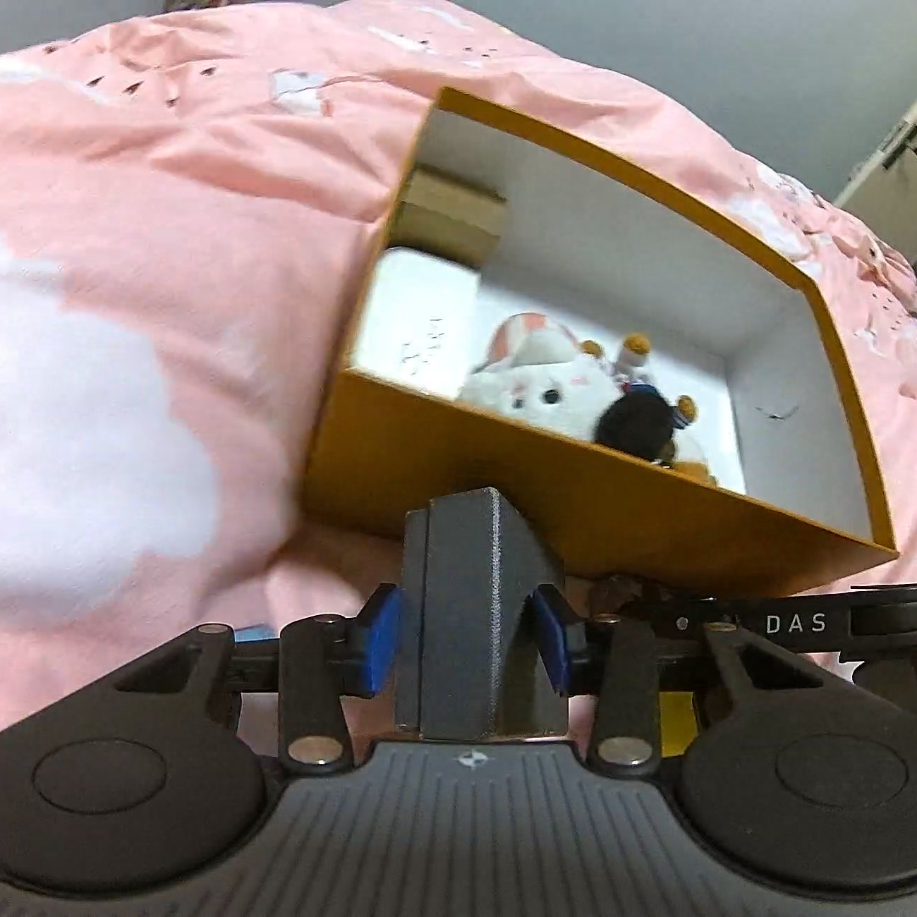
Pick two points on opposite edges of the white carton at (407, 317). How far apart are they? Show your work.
Physical span ≈ 5.2 cm
Endpoints: (365, 305), (469, 336)
Span in pixels = sqrt((469 - 365)^2 + (336 - 305)^2) = 109 px
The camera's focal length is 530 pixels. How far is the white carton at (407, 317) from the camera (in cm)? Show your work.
Distance = focal length * physical span / span in pixels = 530 * 5.2 / 109 = 25.3 cm
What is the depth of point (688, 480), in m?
0.15
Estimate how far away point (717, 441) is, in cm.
32.6
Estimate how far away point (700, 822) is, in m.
0.04
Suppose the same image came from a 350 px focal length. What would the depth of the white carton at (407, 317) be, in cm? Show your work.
Distance = focal length * physical span / span in pixels = 350 * 5.2 / 109 = 16.7 cm
